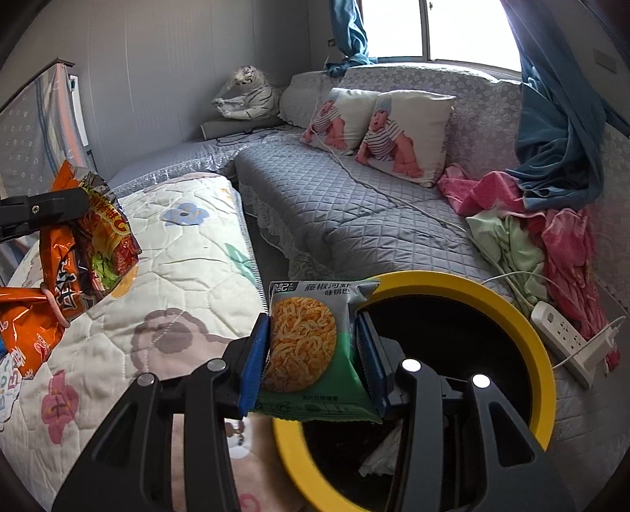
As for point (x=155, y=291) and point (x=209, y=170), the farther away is point (x=209, y=170).
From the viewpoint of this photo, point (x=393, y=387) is three inches away.
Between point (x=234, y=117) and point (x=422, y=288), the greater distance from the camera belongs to point (x=234, y=117).
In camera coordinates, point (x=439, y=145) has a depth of twenty-eight inches.
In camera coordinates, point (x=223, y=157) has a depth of forty-nine inches.
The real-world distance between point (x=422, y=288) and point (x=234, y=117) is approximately seventy-nine inches.
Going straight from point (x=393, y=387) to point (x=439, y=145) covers thirty-four inches.
